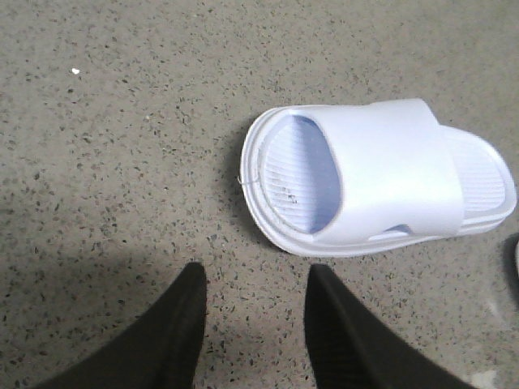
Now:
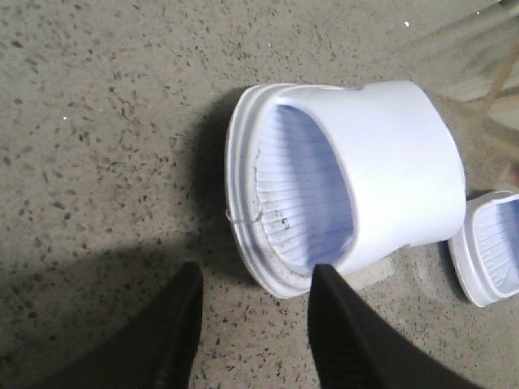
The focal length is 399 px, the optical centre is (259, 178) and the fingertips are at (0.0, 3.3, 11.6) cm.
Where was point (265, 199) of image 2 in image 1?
[273, 177]
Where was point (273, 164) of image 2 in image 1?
[284, 157]
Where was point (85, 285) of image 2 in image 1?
[147, 216]
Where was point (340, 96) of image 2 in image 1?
[346, 109]
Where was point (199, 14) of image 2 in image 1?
[246, 63]
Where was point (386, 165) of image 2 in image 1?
[378, 160]
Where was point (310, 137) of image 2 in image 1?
[316, 138]
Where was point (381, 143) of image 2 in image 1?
[376, 143]
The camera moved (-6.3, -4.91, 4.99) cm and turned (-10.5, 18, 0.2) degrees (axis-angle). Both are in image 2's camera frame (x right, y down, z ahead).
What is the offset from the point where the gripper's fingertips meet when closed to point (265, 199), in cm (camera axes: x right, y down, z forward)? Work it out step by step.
In image 1: (273, 177)
Lens distortion: small
Without the rotation = (273, 177) rotated by (10.5, -18, -0.2) degrees = (143, 101)
Shift in x = 143 - 265 = -122 px
Pixels from centre = 143 - 259 = -116 px
Depth = (focal length × move right - pixels from centre × move ahead) / shift = (399 × (-6.3) - (-116) × 4.99) / (-122) = (-2513.7 - (-578.84)) / (-122) = -1934.86 / (-122) = 15.9 cm
Right of the camera = (x - centre x) × depth / focal length = (265 - 259) × 15.9 / 399 = 0.2 cm
Down from the camera = (y - centre y) × depth / focal length = (199 - 178) × 15.9 / 399 = 0.8 cm
Offset = (right, down, depth) - fingertips = (0.2, 0.8, 15.9) - (0.0, 3.3, 11.6) = (0.2, -2.5, 4.3) cm
If I closed now, would that point be between the fingertips? no
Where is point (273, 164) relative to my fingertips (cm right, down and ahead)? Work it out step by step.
In image 1: (284, 157)
Lens distortion: small
Without the rotation = (284, 157) rotated by (10.5, -18, -0.2) degrees = (155, 80)
Shift in x = 155 - 273 = -118 px
Pixels from centre = 155 - 259 = -104 px
Depth = (focal length × move right - pixels from centre × move ahead) / shift = (399 × (-6.3) - (-104) × 4.99) / (-118) = (-2513.7 - (-518.96)) / (-118) = -1994.74 / (-118) = 16.9 cm
Right of the camera = (x - centre x) × depth / focal length = (273 - 259) × 16.9 / 399 = 0.6 cm
Down from the camera = (y - centre y) × depth / focal length = (164 - 178) × 16.9 / 399 = -0.6 cm
Offset = (right, down, depth) - fingertips = (0.6, -0.6, 16.9) - (0.0, 3.3, 11.6) = (0.6, -3.9, 5.3) cm
If I closed now, would that point be between the fingertips? no
